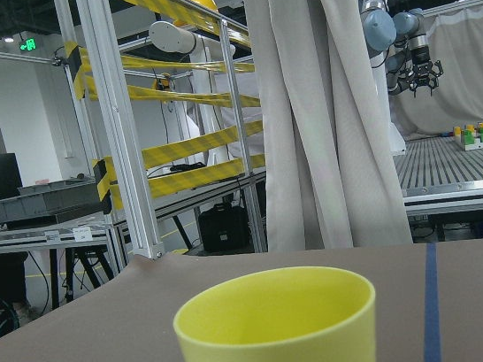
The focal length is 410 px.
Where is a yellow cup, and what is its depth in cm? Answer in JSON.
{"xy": [279, 345], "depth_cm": 12.6}
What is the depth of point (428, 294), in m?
0.349
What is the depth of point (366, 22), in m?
1.292
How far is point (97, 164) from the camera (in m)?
1.405
